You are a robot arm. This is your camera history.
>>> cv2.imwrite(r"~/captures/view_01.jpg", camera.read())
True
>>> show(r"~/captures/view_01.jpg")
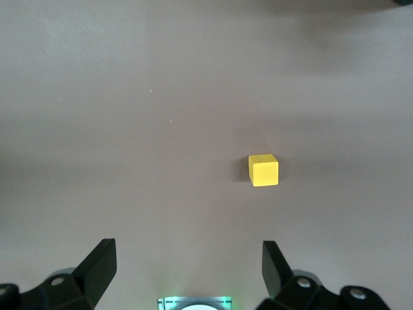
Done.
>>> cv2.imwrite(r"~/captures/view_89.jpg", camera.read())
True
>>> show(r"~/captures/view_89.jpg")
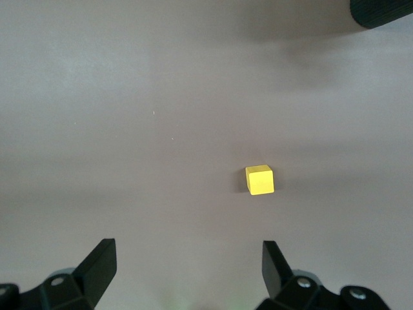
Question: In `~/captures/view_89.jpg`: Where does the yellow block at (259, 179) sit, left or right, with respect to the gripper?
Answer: Compared with the jaws, the yellow block at (259, 179) is off to the right.

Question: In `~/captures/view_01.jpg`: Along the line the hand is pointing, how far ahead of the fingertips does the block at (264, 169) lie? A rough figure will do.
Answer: Along where the gripper points, the separation between its tips and the block at (264, 169) is 315 mm.

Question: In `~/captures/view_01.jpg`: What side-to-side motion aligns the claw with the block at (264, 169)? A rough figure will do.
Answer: Measured sideways from the fingers, the position of the block at (264, 169) is 121 mm right.

